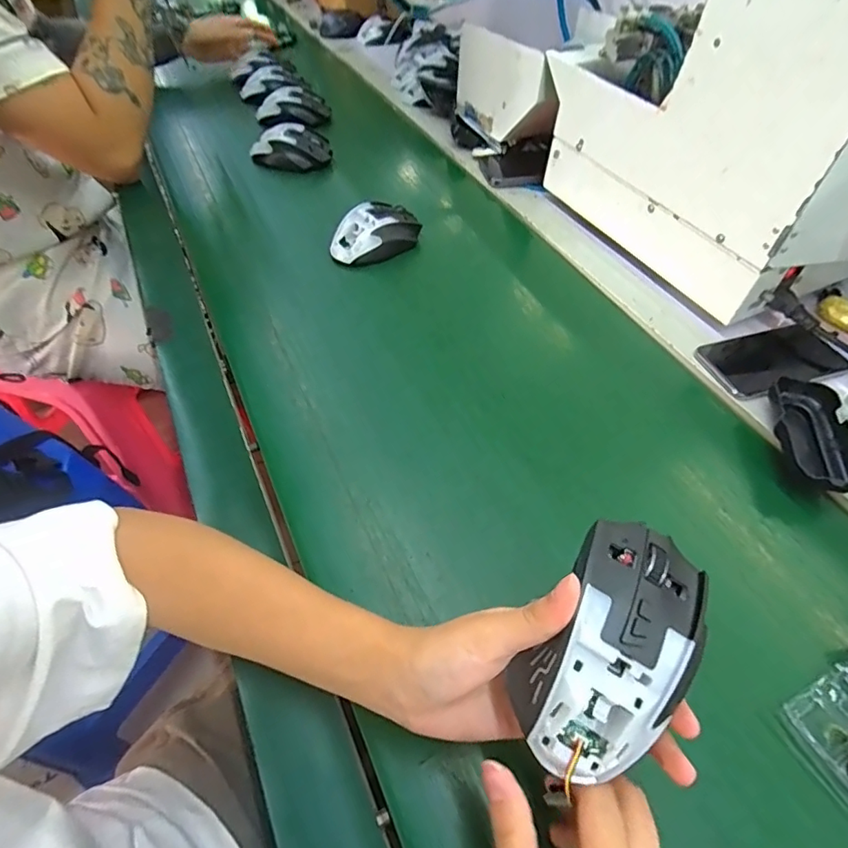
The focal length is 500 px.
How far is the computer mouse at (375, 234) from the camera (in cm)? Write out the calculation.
Opposite edges: (329, 253), (420, 223)
Physical size ~ 11.2 cm
Size in pixels = sqrt((420 - 329)**2 + (253 - 223)**2) = 96 px
Depth = focal length * physical size / size in pixels = 500 * 11.2 / 96 = 58.3 cm
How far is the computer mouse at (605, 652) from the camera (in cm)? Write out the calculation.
Opposite edges: (676, 546), (543, 769)
Physical size ~ 11.9 cm
Size in pixels = sqrt((676 - 543)**2 + (769 - 546)**2) = 260 px
Depth = focal length * physical size / size in pixels = 500 * 11.9 / 260 = 22.9 cm
